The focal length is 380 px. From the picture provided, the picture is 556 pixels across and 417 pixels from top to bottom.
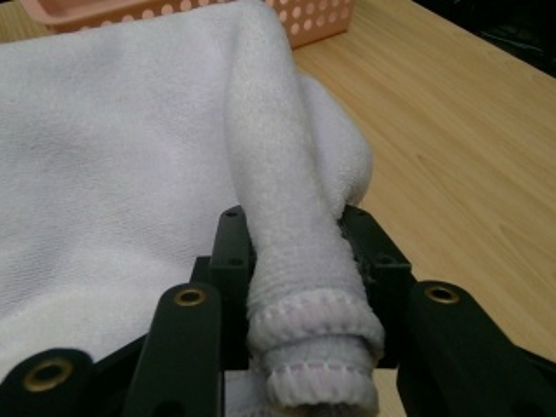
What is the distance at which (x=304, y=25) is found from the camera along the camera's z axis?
1.178 feet

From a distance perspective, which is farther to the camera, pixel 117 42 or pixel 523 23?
pixel 523 23

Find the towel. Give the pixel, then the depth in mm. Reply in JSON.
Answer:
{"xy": [292, 226], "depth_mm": 83}

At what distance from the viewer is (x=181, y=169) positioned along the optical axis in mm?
138

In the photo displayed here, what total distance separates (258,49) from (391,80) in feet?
0.73

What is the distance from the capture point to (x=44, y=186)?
134 millimetres

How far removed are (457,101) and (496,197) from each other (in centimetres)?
10.6

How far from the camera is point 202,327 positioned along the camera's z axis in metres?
0.06

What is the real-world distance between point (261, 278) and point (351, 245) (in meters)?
0.02

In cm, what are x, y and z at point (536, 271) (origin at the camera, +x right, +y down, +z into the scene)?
(15.6, 3.8, 23.5)

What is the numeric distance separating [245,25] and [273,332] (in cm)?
14.8

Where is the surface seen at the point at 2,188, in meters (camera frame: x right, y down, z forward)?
(-0.098, -0.007, 0.129)

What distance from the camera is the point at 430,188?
0.27 meters

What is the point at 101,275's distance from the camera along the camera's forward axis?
0.11 meters

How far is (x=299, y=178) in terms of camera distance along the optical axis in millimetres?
94

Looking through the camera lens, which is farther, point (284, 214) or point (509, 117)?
point (509, 117)

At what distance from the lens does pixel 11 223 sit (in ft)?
0.40

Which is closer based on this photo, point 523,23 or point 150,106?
point 150,106
